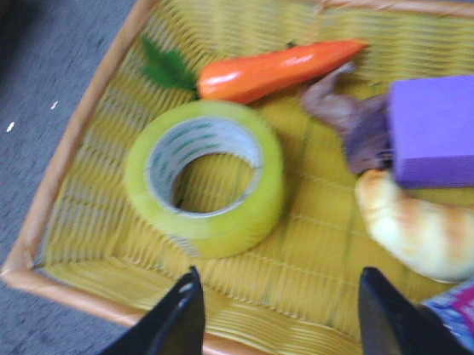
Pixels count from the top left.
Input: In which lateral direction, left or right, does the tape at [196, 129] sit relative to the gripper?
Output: Left
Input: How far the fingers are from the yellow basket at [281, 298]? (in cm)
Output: Approx. 18.7 cm
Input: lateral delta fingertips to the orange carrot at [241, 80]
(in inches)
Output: Left by 1.0 in
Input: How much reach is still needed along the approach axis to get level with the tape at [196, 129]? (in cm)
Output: Approx. 21.9 cm
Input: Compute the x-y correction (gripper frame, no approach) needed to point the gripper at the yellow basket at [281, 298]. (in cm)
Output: Right by 0.6 cm and down by 10.8 cm
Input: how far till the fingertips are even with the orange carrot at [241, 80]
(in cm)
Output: Approx. 25.5 cm
